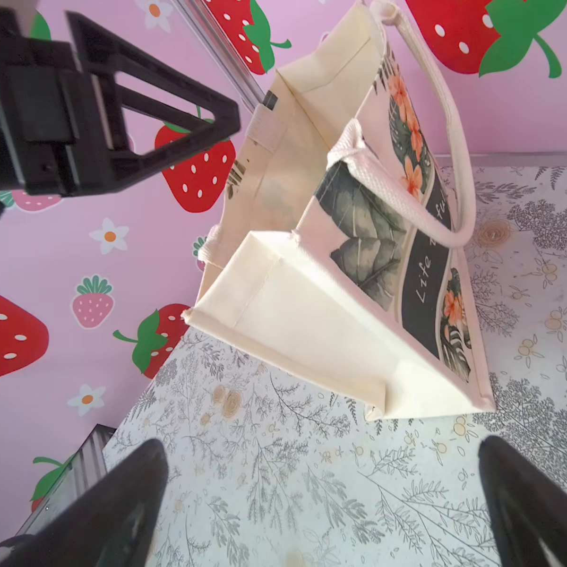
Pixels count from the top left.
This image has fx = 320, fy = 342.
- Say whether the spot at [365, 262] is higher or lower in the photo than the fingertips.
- higher
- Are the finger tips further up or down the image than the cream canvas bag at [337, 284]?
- down
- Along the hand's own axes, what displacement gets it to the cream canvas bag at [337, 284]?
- 1 centimetre to the right; 1 centimetre up; 9 centimetres forward
